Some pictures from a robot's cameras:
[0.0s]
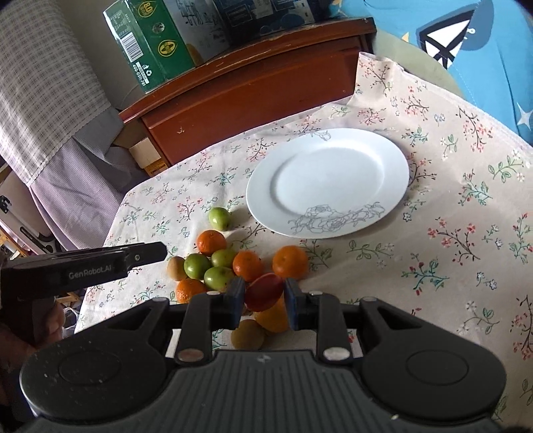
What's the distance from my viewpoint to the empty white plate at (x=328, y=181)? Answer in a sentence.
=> The estimated depth of the empty white plate at (x=328, y=181) from the camera is 29.5 cm.
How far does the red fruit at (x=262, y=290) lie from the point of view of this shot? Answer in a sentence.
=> In camera coordinates, the red fruit at (x=262, y=290) has a depth of 13.5 cm.
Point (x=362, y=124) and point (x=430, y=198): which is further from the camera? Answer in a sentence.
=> Between point (x=430, y=198) and point (x=362, y=124), the one that lies farther from the camera is point (x=362, y=124).
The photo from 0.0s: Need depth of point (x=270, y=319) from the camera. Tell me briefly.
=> Point (x=270, y=319) is at a depth of 18.0 cm.
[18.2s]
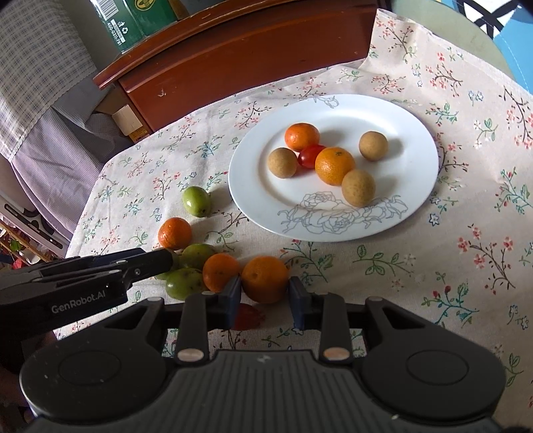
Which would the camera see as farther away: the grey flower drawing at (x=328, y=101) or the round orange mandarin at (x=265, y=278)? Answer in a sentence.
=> Of the grey flower drawing at (x=328, y=101) and the round orange mandarin at (x=265, y=278), the camera is farther from the grey flower drawing.
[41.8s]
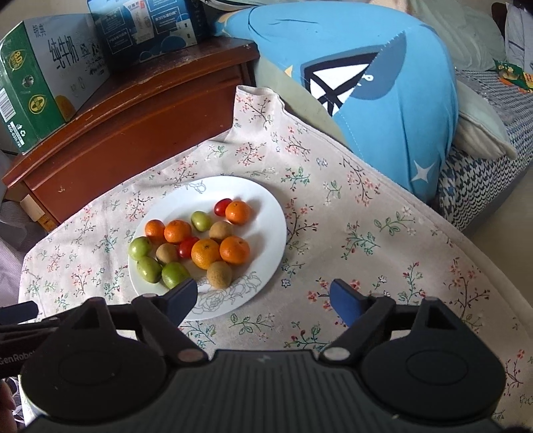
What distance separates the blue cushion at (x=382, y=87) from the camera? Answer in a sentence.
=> The blue cushion at (x=382, y=87) has a depth from the camera of 15.3 cm.
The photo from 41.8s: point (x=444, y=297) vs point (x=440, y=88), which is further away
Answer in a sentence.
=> Comparing how far point (x=444, y=297) and point (x=440, y=88) are from the camera, the farther is point (x=444, y=297).
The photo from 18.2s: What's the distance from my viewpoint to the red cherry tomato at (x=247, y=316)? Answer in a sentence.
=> The distance between the lens and the red cherry tomato at (x=247, y=316) is 15.8 cm.
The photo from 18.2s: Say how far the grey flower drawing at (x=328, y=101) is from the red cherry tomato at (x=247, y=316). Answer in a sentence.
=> Measured point to point, the grey flower drawing at (x=328, y=101) and the red cherry tomato at (x=247, y=316) are 25.6 cm apart.
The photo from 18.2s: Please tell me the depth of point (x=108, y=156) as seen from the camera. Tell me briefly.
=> The camera sees point (x=108, y=156) at a depth of 53.4 cm.
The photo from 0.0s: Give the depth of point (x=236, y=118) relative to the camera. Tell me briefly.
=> Point (x=236, y=118) has a depth from the camera of 43.0 cm.
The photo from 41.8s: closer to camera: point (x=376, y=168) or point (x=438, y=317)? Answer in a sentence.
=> Of point (x=376, y=168) and point (x=438, y=317), the shallower in depth is point (x=438, y=317).
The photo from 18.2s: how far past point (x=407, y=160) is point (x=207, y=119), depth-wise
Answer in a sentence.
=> Measured from the camera, point (x=207, y=119) sits behind point (x=407, y=160) by 16.2 cm.
